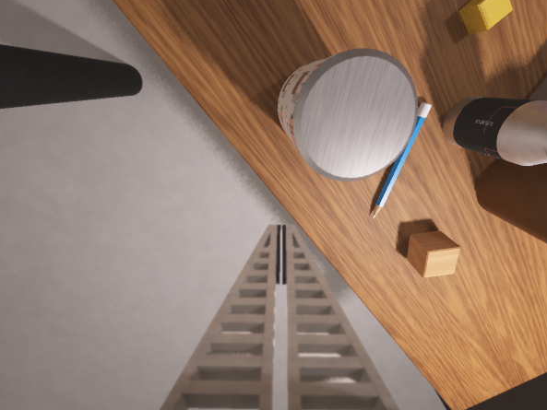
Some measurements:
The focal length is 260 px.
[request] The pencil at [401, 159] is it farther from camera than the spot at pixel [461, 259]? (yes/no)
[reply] no
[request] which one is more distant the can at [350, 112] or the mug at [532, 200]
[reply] the mug
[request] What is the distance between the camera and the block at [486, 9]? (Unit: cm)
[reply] 20.3 cm
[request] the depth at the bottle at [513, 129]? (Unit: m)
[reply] 0.190 m
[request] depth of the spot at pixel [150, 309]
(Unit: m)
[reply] 1.209 m
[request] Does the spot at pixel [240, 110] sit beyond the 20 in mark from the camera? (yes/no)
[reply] no
